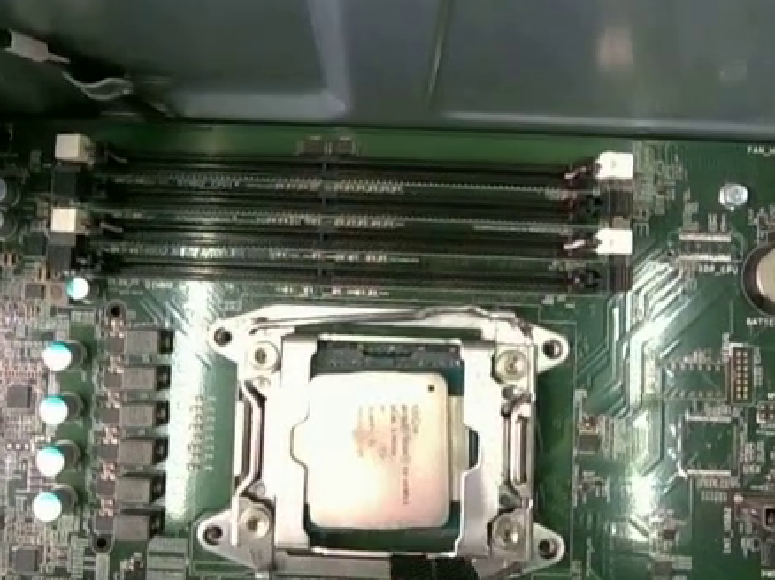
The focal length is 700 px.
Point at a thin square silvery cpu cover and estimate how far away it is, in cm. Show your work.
Pixel: (262, 430)
Edges: (237, 439), (532, 442)
Size in pixels = √((532 − 237)² + (442 − 439)²) = 295 px
Physical size ≈ 8.2 cm
Depth = focal length × physical size / size in pixels = 700 × 8.2 / 295 = 19.5 cm
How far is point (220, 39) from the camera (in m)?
0.16
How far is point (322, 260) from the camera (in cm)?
20.2
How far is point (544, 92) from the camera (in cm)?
18.0
